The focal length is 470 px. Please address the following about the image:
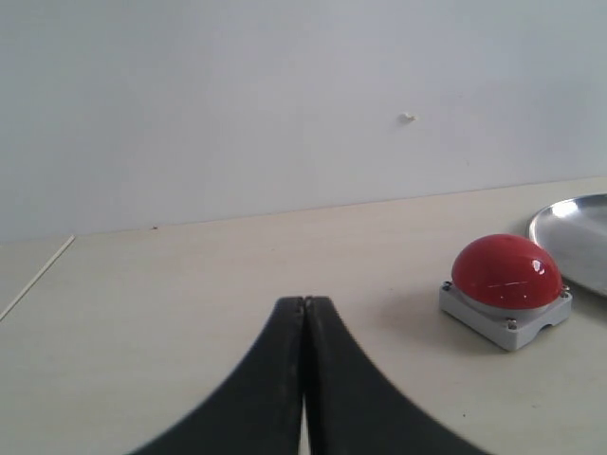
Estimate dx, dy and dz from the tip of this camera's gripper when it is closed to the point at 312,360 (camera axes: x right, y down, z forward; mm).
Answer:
(0, -2, -28)

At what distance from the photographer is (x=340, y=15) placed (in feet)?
1.910

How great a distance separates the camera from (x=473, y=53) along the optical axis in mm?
609

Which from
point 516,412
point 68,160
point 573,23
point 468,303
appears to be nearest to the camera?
point 516,412

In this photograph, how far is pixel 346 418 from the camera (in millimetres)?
67

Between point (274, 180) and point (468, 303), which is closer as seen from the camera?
point (468, 303)

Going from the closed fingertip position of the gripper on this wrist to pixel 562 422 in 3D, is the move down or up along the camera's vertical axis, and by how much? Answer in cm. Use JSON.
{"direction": "down", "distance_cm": 12.1}

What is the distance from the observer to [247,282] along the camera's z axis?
549 millimetres

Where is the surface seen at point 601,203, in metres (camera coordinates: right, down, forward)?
(0.385, -0.004, 0.605)

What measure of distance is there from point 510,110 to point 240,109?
1.216 feet

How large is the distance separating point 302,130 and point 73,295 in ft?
1.177

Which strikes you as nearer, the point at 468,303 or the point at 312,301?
the point at 312,301

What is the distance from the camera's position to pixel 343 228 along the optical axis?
0.646 metres

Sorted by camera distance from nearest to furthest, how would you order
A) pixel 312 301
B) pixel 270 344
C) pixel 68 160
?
1. pixel 270 344
2. pixel 312 301
3. pixel 68 160

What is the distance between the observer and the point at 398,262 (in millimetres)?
551

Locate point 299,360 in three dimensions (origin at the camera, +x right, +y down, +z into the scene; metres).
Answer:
(-0.001, 0.029, 0.089)

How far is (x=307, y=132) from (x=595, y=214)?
38.2 cm

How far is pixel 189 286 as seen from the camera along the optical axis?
1.821ft

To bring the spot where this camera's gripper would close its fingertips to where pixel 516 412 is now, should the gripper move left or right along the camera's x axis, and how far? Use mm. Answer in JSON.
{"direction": "right", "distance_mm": 155}

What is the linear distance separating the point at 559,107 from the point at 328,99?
0.317 metres

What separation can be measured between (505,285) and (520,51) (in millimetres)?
358

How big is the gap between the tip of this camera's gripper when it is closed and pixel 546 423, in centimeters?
30.1

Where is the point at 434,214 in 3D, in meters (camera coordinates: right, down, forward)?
(0.185, 0.011, 0.651)

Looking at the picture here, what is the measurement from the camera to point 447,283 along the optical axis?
45.1cm

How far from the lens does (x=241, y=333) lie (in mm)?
465

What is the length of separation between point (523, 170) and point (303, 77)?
1.153 feet

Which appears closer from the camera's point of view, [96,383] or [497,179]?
[96,383]
